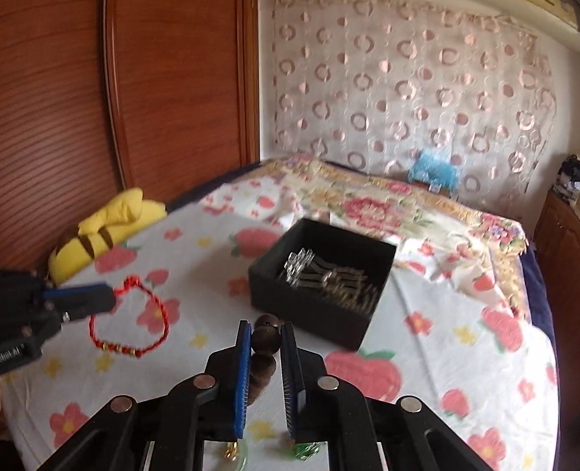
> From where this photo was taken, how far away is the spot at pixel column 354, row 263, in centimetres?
32.9
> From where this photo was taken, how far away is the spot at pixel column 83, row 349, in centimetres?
21.5
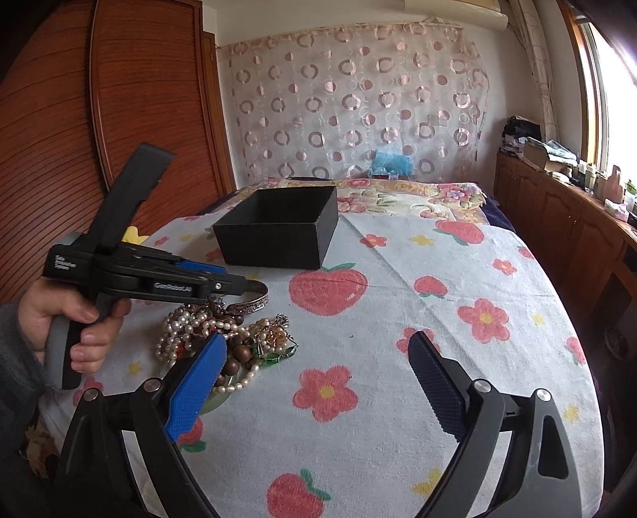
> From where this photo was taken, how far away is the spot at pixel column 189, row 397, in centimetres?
6.7
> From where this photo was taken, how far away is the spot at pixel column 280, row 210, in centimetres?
36.4
